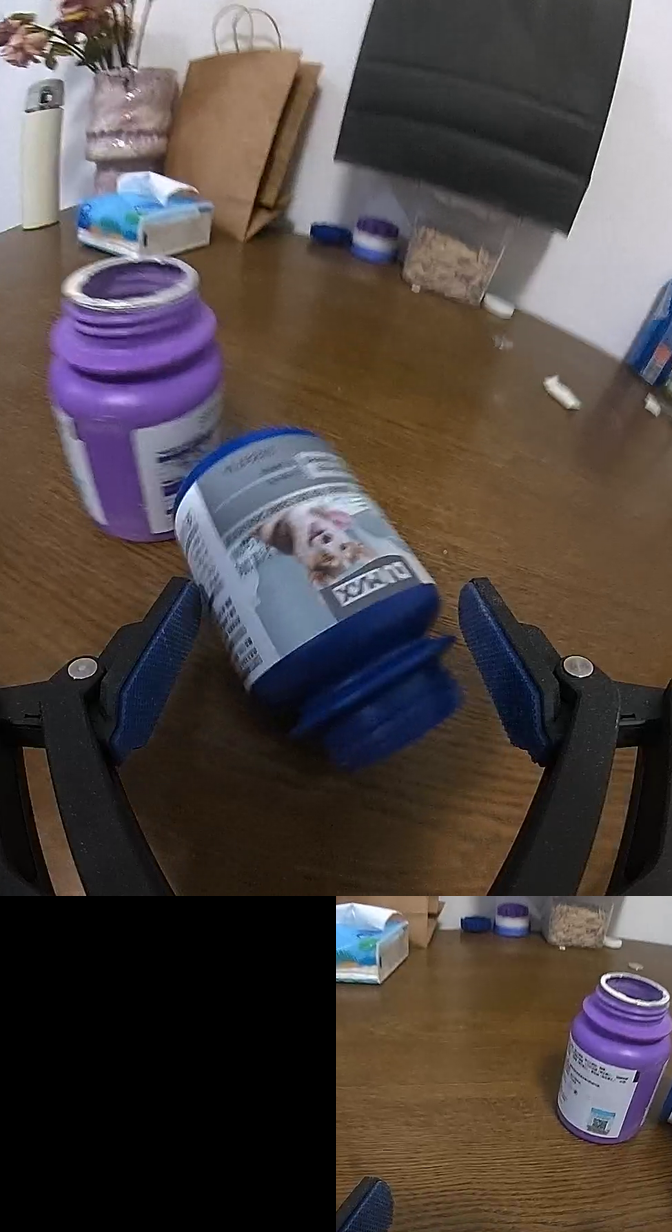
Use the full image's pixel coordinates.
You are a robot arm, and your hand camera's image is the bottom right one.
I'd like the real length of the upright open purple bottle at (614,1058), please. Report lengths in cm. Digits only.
10.7
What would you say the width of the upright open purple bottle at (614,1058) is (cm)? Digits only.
5.7
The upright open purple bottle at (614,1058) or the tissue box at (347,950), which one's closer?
upright open purple bottle
